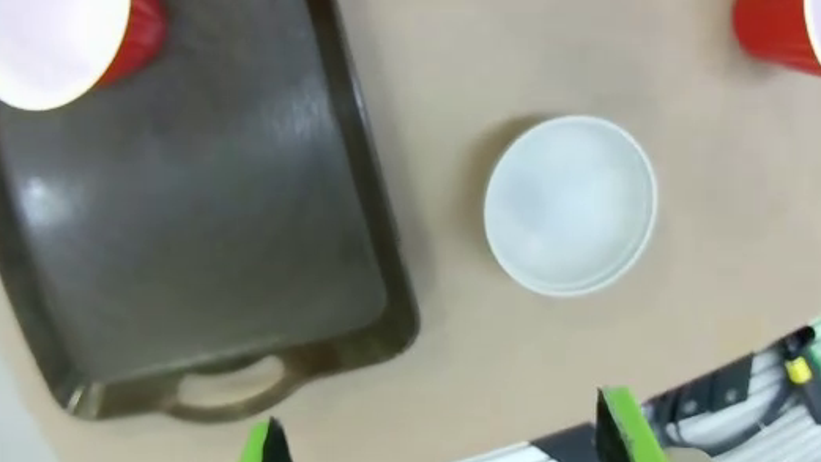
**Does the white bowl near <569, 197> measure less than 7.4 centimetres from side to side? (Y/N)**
N

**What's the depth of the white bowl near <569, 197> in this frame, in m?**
0.380

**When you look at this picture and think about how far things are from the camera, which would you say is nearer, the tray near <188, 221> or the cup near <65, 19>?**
cup

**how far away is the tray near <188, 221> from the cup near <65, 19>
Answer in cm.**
15.4

